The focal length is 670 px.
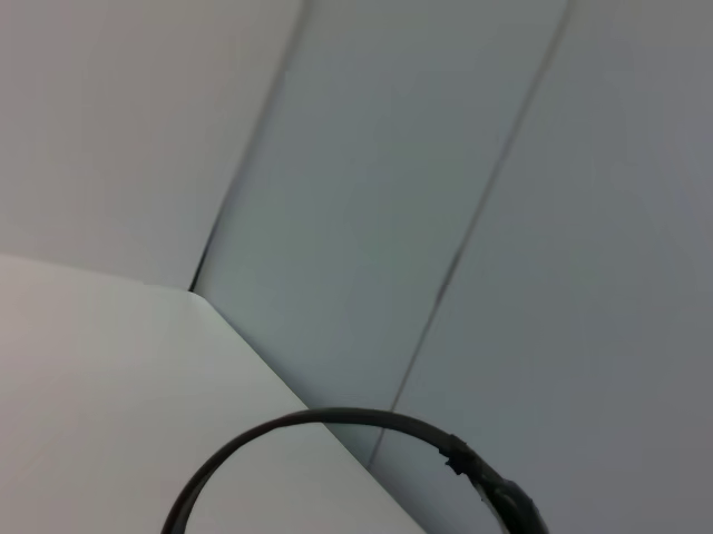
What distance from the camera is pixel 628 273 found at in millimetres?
435

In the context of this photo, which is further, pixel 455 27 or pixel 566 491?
pixel 455 27

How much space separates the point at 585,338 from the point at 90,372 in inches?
14.91

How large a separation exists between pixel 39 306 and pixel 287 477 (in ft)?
0.98

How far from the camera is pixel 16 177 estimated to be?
0.70 metres

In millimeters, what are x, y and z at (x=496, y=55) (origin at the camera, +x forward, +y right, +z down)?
(568, 111, -179)

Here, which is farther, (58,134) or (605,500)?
(58,134)

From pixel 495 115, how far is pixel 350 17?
0.860 ft

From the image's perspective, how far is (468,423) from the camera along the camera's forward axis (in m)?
0.51

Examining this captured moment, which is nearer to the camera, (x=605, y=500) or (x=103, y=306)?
(x=605, y=500)

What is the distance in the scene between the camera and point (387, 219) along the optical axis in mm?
627

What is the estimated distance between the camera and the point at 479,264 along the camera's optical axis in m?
0.54

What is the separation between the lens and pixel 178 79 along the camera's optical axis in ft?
2.47

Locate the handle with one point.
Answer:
(325, 416)

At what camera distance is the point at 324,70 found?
0.75m

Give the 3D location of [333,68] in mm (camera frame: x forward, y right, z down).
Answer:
(739, -33, -219)

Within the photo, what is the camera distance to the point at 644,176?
1.447 ft

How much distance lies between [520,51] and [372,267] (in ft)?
0.74
